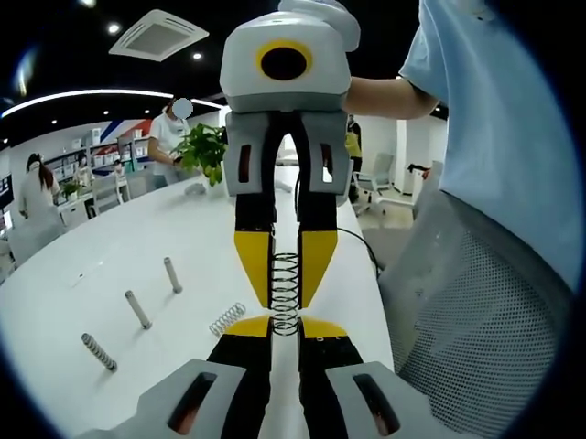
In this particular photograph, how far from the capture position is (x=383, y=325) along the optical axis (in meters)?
0.196

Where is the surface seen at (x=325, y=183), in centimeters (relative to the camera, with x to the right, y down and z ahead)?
(2.2, -2.6, 11.0)

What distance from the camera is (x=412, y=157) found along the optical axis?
354.8 centimetres

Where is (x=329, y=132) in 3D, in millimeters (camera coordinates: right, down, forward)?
(27, -62, 114)

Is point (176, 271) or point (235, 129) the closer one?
point (235, 129)

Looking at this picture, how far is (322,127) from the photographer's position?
11.4 cm

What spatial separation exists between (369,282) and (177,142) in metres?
1.565

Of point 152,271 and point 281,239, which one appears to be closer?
point 152,271

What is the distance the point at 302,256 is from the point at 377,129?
5242mm

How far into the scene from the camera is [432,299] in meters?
0.176

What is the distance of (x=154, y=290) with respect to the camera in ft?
0.808

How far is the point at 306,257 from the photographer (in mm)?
105

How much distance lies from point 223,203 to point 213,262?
1.324ft

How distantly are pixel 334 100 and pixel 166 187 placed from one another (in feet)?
4.597

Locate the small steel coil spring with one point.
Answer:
(286, 290)

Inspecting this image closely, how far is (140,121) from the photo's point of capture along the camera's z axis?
3.908 m

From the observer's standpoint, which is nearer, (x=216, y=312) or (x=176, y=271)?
(x=216, y=312)

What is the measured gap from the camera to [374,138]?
418.6 cm
